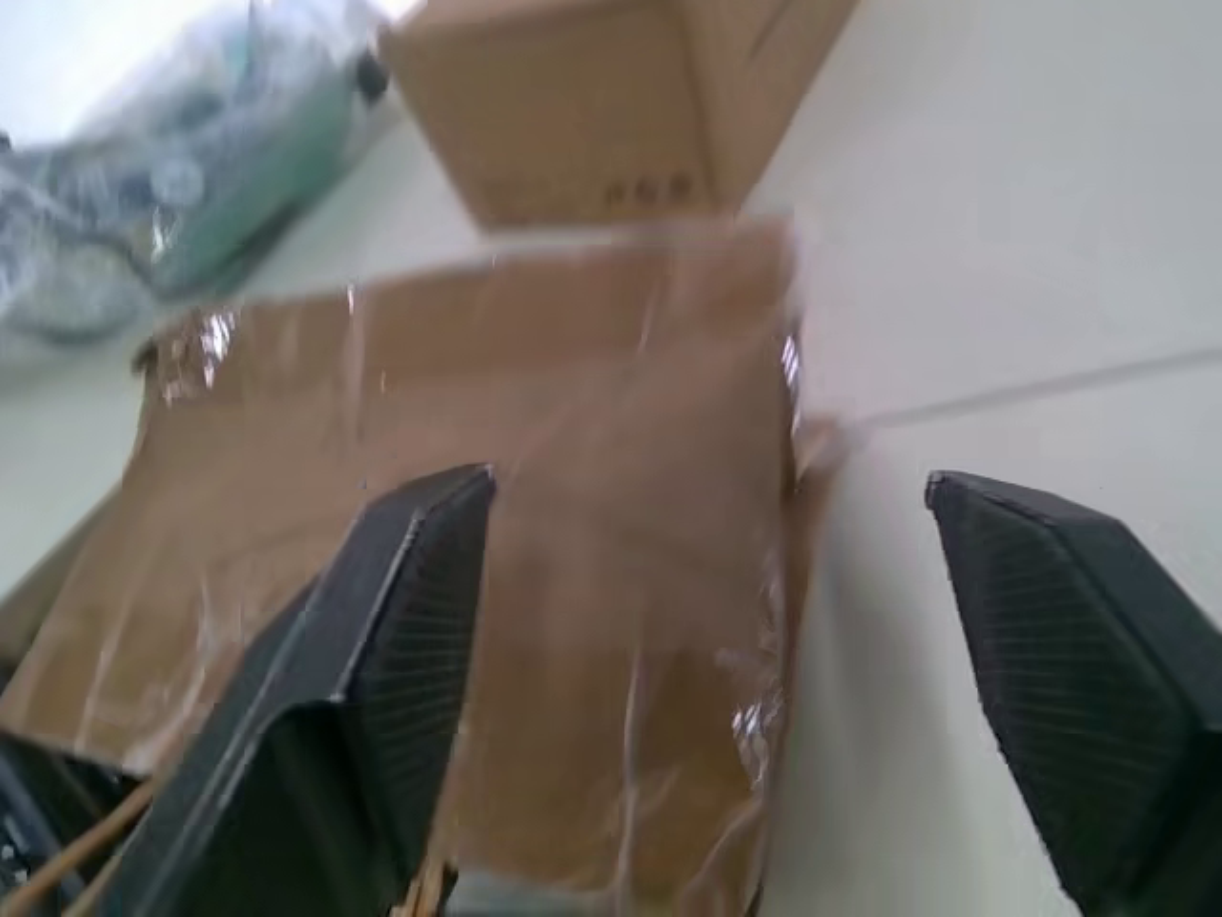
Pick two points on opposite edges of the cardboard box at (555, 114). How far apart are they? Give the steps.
True size: about 14.8 cm
Edge pixels: (415, 114), (793, 114)
Apparent size = 793 - 415 = 378 px
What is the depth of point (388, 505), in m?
0.079
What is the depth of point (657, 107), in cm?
24.4
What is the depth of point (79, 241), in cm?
35.6
